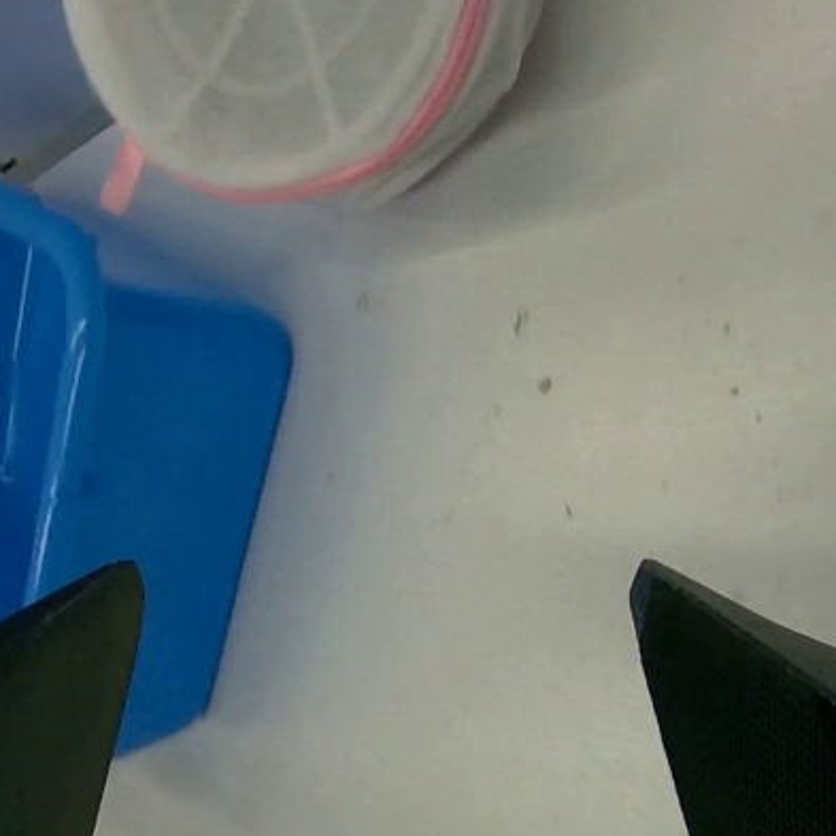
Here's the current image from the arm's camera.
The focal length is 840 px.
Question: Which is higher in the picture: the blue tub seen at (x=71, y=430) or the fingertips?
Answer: the blue tub seen at (x=71, y=430)

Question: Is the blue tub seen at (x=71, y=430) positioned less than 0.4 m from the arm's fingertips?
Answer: yes

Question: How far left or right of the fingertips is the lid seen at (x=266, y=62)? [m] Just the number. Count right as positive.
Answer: -0.038

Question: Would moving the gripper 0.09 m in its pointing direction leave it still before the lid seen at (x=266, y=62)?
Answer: yes

